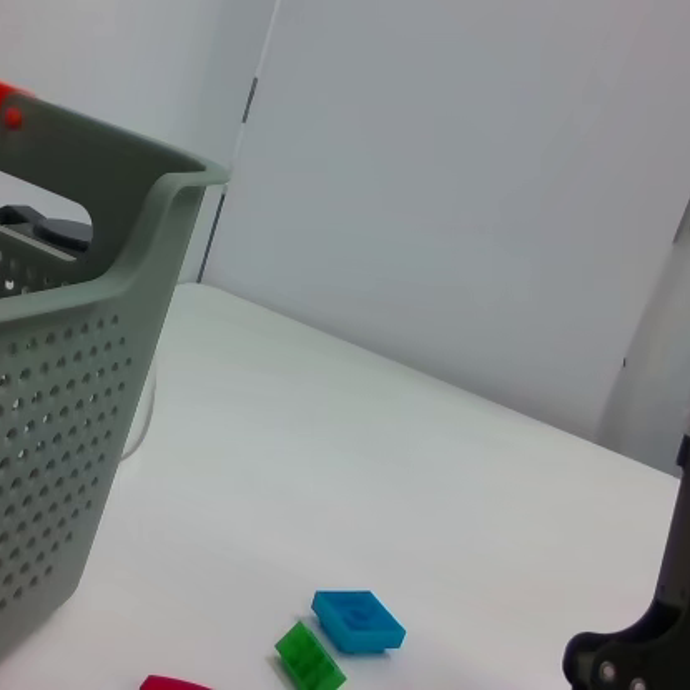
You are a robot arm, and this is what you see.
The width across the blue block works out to 36 mm.
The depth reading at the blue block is 460 mm.
